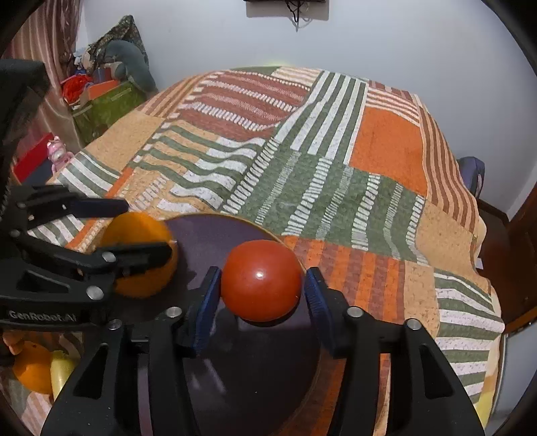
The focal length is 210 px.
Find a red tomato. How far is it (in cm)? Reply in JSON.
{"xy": [261, 281], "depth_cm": 9.7}
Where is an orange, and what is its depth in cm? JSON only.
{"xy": [139, 229], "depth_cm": 12.7}
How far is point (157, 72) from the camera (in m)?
1.003
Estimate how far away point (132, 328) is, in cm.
6.2
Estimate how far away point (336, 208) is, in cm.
21.1
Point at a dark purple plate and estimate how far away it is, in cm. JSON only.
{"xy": [208, 235], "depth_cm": 16.1}
